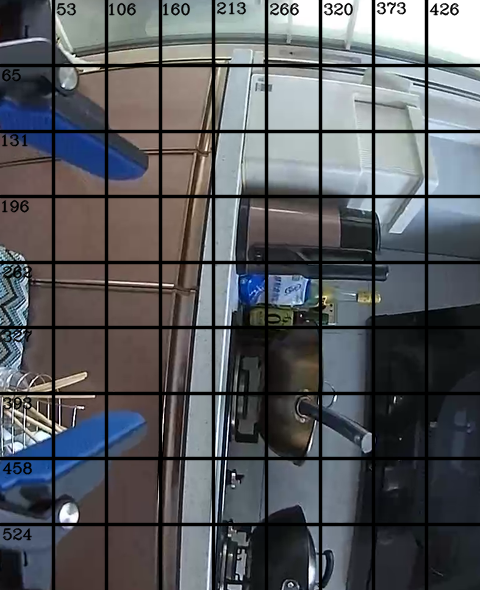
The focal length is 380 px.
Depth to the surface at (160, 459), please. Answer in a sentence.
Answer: The distance from the camera to the surface at (160, 459) is 50.3 cm.
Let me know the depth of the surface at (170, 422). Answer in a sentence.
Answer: Looking through the camera, the surface at (170, 422) is about 51.6 cm away.
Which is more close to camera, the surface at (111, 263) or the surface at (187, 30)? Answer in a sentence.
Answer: The surface at (111, 263) and the surface at (187, 30) differ in depth, and the closer of them is the surface at (111, 263).
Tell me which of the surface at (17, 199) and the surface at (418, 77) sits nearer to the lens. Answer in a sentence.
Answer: Looking at the surface at (17, 199) and the surface at (418, 77), what sits nearer the lens is the surface at (17, 199).
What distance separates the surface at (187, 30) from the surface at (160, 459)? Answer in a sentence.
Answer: Taking depth into account, the surface at (187, 30) and the surface at (160, 459) are 105.8 cm apart.
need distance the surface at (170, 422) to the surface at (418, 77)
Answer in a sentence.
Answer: The direct distance between the surface at (170, 422) and the surface at (418, 77) works out to 108.1 cm.
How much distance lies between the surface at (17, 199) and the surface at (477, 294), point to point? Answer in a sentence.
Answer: The distance separating the surface at (17, 199) and the surface at (477, 294) is roughly 139.0 cm.
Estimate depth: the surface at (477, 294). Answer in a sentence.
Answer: In camera coordinates, the surface at (477, 294) has a depth of 113.3 cm.
